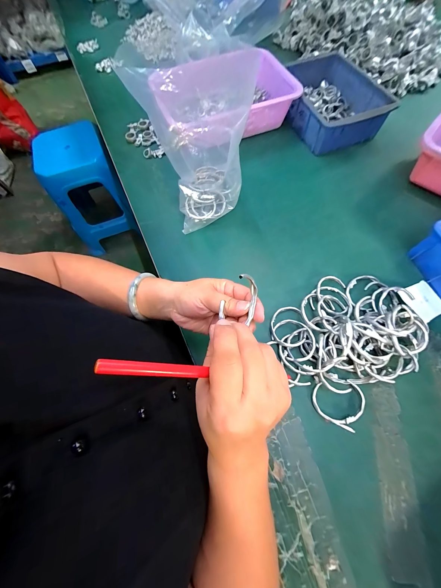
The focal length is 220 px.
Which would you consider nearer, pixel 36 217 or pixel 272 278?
pixel 272 278

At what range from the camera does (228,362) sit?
0.479ft

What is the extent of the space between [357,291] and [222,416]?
0.332 metres

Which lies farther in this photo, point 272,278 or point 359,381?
point 272,278

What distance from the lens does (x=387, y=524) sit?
0.255 m

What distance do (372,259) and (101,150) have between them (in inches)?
41.40

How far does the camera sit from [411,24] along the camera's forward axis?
545 millimetres

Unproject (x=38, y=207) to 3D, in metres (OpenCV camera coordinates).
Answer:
(-1.133, -0.538, 1.350)

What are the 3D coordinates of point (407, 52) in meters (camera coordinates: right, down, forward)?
(0.474, -0.615, 0.550)

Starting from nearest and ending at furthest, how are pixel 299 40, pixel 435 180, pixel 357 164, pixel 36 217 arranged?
pixel 435 180 < pixel 357 164 < pixel 299 40 < pixel 36 217

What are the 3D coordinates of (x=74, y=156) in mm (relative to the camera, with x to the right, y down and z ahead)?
(-602, -566, 892)

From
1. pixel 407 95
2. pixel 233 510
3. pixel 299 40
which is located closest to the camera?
pixel 233 510

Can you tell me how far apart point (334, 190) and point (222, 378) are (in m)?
0.480

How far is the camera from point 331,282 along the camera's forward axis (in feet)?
1.233

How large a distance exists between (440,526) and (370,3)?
3.687ft

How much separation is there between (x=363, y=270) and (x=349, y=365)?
17.7cm

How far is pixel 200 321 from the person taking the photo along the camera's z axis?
10.76 inches

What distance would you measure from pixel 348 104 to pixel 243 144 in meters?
0.292

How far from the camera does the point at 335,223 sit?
42.7 centimetres

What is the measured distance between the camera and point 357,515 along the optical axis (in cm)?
26.0

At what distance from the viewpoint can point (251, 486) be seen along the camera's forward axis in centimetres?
18.3

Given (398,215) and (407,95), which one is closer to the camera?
(398,215)

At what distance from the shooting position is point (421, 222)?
413 millimetres
